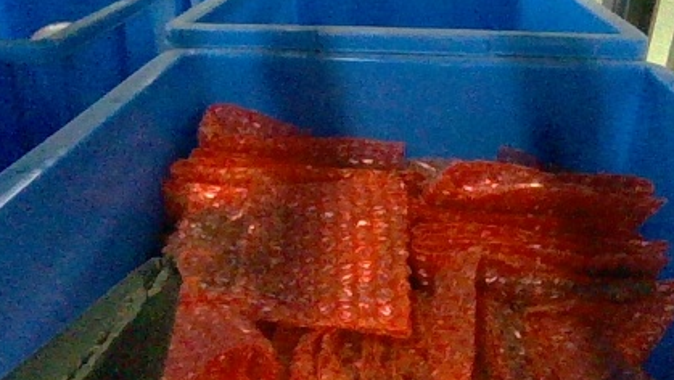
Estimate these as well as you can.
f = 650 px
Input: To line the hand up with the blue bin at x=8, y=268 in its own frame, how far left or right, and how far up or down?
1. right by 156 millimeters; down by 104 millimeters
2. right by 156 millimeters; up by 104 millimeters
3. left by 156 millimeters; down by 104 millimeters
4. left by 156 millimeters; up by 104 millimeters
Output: 3.
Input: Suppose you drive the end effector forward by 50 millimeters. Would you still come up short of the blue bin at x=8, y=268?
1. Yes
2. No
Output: 1.
